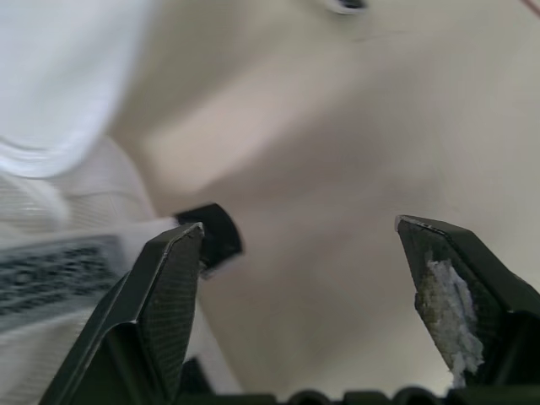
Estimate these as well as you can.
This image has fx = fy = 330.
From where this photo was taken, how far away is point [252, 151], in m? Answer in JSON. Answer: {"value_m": 0.140}
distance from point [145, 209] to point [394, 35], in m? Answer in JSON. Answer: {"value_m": 0.132}
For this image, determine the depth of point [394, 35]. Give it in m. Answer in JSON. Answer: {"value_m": 0.144}
